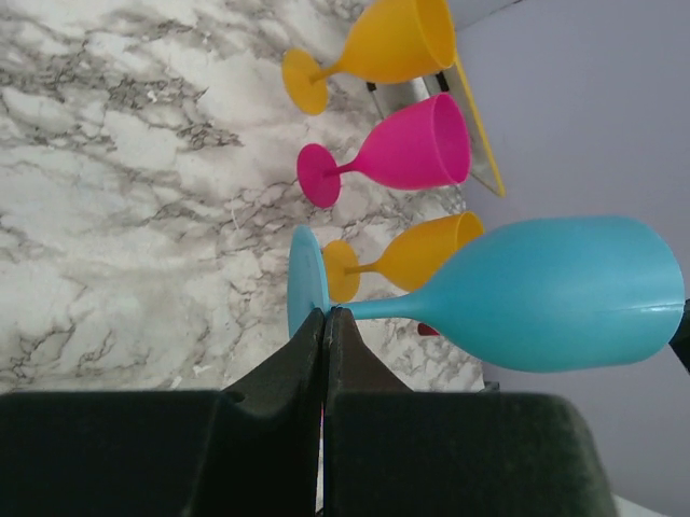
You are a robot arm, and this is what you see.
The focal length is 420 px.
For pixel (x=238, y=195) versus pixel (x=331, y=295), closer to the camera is pixel (x=238, y=195).
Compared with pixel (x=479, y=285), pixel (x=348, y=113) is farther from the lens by 0.367 metres.
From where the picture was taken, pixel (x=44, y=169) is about 0.271 metres away.
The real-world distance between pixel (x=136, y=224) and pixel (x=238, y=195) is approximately 0.104 metres.
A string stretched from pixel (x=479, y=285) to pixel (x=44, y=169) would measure 0.277 metres.
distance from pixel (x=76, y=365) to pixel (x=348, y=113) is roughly 0.420 metres
